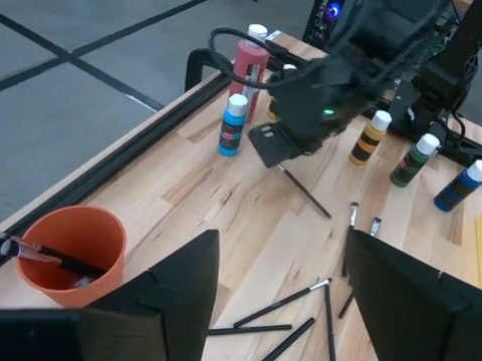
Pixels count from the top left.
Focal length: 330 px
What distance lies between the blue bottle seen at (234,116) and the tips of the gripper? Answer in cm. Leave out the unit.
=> 38.1
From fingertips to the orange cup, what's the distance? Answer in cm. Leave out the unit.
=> 26.4
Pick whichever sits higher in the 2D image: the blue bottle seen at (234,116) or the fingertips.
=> the blue bottle seen at (234,116)
